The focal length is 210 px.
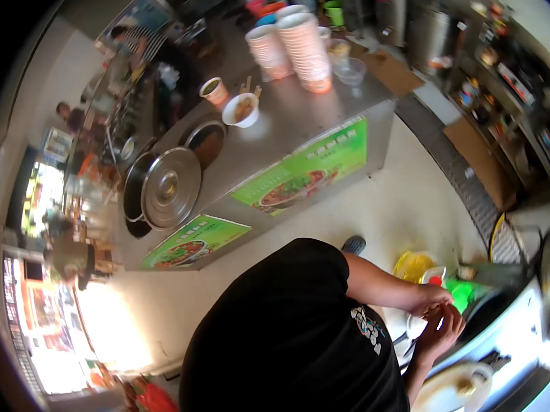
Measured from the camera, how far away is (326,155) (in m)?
0.844

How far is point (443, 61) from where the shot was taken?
2.967ft

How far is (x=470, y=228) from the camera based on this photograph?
2.948 ft

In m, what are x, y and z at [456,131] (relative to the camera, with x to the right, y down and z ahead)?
(1.256, -0.552, 1.024)

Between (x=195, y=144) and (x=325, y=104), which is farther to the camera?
(x=195, y=144)

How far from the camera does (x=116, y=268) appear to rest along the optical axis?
7.385 ft

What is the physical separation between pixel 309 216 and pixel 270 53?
1093 millimetres

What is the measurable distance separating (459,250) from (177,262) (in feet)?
5.922

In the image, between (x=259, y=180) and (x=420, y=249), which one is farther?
(x=420, y=249)

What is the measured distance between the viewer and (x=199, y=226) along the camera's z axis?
0.946 meters

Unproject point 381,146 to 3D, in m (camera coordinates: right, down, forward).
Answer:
(0.531, -0.306, 0.945)

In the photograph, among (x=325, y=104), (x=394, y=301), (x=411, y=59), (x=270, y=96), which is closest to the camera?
(x=394, y=301)

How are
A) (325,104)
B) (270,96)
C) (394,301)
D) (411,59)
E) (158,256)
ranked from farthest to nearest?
(411,59)
(158,256)
(270,96)
(325,104)
(394,301)

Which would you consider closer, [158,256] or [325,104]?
[325,104]

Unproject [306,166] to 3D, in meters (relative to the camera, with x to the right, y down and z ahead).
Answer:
(0.128, -0.167, 0.869)

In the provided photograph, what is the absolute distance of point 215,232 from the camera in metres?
1.104

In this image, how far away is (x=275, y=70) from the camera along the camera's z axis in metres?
0.797

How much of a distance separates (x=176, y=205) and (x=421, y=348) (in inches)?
40.13

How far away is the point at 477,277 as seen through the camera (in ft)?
2.496

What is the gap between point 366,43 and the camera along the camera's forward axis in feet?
4.792

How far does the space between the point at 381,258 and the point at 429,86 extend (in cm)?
137.7

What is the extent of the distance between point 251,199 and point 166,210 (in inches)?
16.68

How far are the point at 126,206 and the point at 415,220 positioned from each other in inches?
72.30
